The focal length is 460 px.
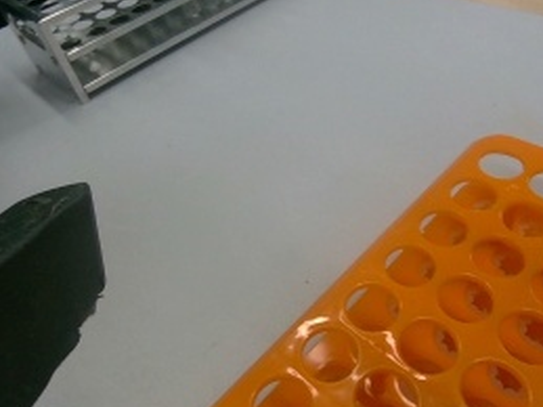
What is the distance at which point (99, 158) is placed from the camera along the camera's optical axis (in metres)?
0.33

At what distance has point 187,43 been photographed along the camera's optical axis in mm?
433

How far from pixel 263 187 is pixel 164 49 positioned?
212 millimetres

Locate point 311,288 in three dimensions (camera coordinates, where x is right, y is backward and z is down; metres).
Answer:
(0.020, -0.223, 0.042)

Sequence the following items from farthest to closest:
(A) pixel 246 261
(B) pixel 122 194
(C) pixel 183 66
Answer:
1. (C) pixel 183 66
2. (B) pixel 122 194
3. (A) pixel 246 261

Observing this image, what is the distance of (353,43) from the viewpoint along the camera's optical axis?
15.01 inches

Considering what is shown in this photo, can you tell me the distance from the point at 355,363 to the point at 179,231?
14.9 cm

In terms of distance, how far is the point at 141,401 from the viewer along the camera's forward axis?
0.657ft

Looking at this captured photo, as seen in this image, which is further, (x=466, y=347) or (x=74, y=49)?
(x=74, y=49)

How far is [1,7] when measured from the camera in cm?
40.0

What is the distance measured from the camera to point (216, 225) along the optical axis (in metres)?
0.26

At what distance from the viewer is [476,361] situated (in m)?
0.14

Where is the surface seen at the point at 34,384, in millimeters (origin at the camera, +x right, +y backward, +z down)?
(-36, -70, 27)

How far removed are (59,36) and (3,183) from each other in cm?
12.4

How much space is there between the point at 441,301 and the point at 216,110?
0.785 ft

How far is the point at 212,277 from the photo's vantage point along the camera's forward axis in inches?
9.42

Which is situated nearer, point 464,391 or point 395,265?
point 464,391

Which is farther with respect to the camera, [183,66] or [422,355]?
[183,66]

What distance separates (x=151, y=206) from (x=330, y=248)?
0.383 feet

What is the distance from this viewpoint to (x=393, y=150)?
0.28 meters

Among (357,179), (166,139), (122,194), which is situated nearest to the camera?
(357,179)

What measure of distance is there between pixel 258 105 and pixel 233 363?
0.20 m

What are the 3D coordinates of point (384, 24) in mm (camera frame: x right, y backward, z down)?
(99, -393, -157)
